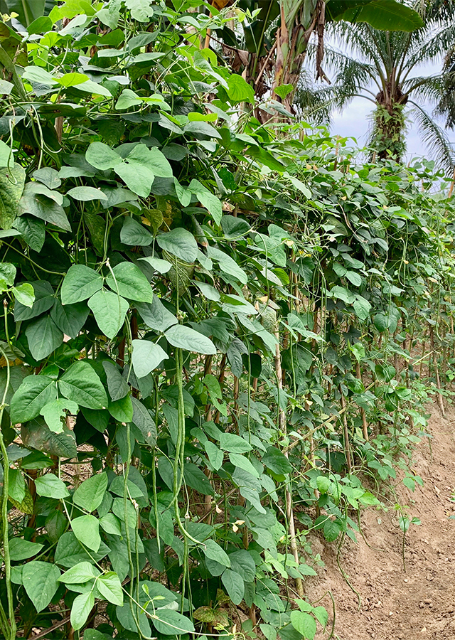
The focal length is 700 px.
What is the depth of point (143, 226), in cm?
157.4
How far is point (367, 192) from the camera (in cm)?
280.3
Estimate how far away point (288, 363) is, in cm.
250.9
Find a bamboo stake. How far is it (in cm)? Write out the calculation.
Location: (288, 493)
Edges: (275, 331), (301, 597)
Span in pixels = sqrt((301 - 275)**2 + (597 - 331)**2) = 267 px
True span ~ 90.0 cm
Depth = focal length * true span / span in pixels = 700 * 90.0 / 267 = 236.0 cm
